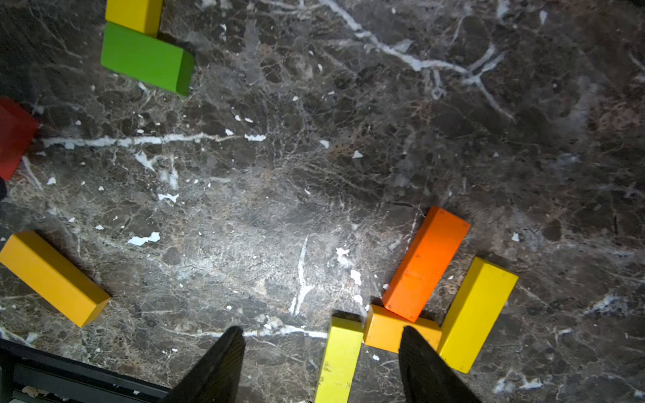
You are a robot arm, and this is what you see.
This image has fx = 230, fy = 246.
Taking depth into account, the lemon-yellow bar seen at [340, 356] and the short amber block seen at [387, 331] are 4.6 cm apart.
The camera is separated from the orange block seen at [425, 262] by 18.3 cm.
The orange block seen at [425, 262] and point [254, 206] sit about 14.9 cm from each other.
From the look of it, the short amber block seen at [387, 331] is 19.2 cm from the camera.
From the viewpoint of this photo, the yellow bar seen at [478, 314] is 18.7 cm away.
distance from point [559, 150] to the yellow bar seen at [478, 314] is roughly 13.9 cm
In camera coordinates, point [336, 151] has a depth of 18.8 cm.
